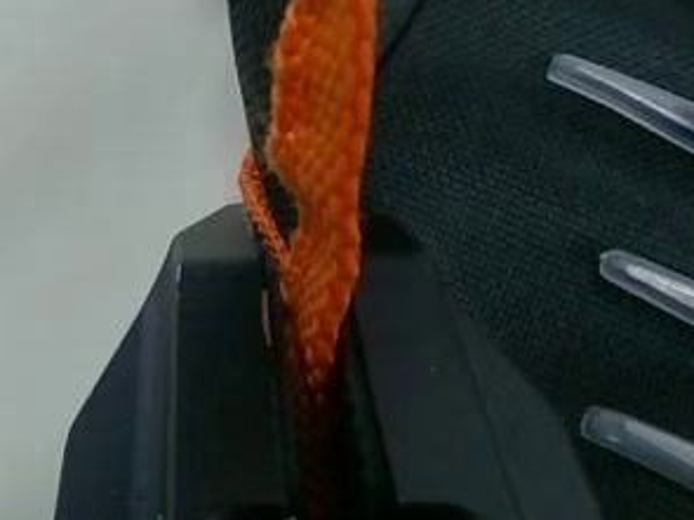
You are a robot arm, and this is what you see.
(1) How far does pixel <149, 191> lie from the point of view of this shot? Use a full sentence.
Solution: The camera depth at pixel <149, 191> is 9.1 cm.
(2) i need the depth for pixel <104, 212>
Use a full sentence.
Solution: In camera coordinates, pixel <104, 212> has a depth of 9.0 cm.
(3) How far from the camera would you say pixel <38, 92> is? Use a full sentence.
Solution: From the lens, pixel <38, 92> is about 9.7 cm away.
